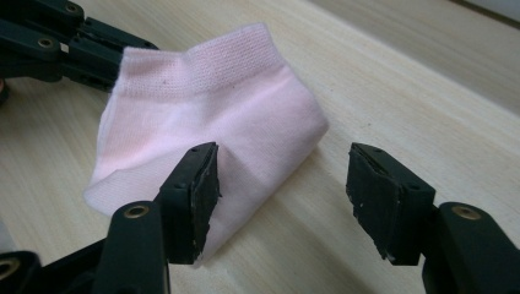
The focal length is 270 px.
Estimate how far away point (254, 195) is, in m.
0.11
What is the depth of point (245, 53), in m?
0.12
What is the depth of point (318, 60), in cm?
14.4
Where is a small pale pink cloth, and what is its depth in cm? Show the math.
Pixel: (221, 93)
Endpoints: (121, 62), (265, 198)
Size in the image = √((265 − 121)² + (198 − 62)²) = 198 px
Physical size ≈ 8.5 cm
Distance = focal length × physical size / size in the image = 270 × 8.5 / 198 = 11.6 cm
